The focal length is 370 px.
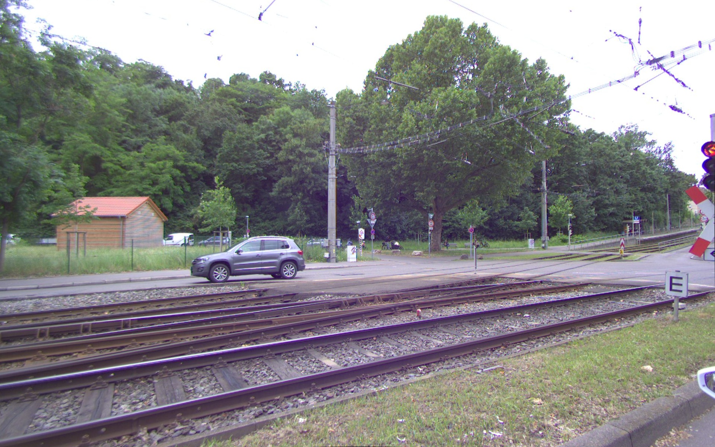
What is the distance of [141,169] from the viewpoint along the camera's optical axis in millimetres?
49465

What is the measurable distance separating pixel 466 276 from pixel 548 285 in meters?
3.01

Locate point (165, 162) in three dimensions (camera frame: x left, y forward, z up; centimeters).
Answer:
(2544, 4798, 805)

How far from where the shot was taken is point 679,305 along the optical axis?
7698mm

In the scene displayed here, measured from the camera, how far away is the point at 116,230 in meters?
30.4

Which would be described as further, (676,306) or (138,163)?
(138,163)

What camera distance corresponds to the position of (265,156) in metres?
51.3

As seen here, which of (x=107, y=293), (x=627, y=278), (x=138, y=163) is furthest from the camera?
(x=138, y=163)

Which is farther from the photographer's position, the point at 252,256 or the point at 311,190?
the point at 311,190

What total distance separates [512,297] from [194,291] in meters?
9.03

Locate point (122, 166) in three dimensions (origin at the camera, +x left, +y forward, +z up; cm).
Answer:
(3252, 5009, 788)

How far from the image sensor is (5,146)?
14.6 metres

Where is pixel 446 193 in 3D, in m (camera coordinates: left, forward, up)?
(-8.58, 36.31, 3.10)

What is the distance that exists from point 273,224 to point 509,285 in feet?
145

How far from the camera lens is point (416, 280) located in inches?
497

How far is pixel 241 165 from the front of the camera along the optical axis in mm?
49967

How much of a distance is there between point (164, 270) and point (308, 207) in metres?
34.3

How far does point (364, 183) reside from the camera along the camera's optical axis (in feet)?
131

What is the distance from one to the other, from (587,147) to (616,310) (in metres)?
67.2

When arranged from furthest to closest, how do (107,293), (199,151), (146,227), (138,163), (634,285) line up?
(199,151)
(138,163)
(146,227)
(634,285)
(107,293)

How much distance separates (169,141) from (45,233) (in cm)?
1892

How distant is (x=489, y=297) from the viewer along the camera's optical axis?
10218 millimetres

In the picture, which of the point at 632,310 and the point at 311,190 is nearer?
the point at 632,310
